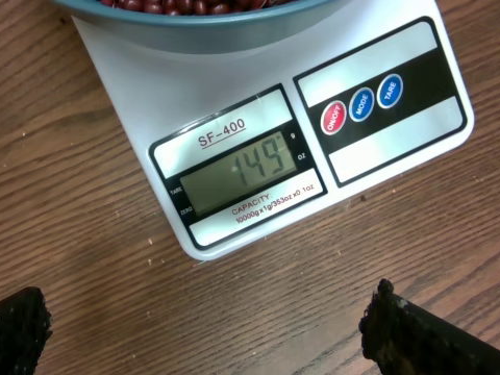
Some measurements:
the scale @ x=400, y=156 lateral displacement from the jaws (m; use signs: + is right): +0.089
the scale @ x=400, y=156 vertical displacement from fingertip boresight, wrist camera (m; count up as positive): +0.015
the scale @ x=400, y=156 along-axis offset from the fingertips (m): 0.080
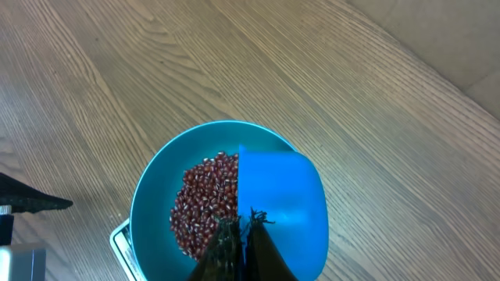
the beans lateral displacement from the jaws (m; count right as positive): -0.049
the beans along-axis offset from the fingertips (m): 0.141
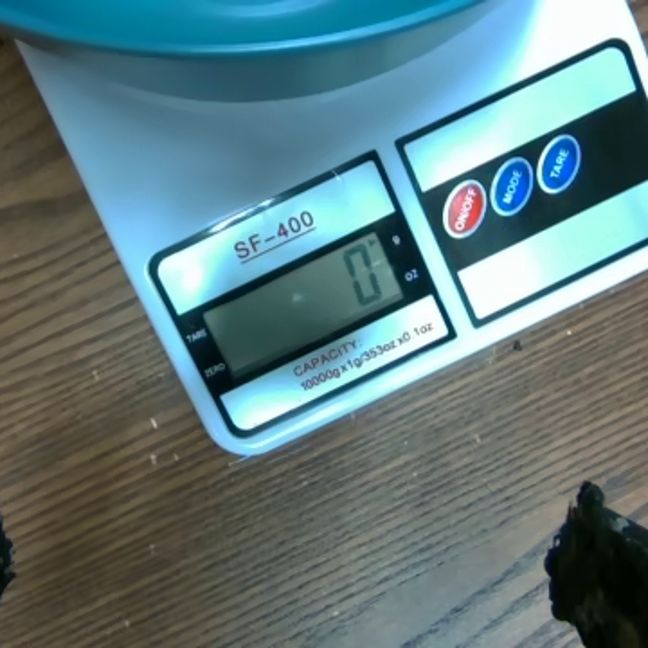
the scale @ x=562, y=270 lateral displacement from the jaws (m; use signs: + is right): +0.076
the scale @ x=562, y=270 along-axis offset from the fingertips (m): 0.083
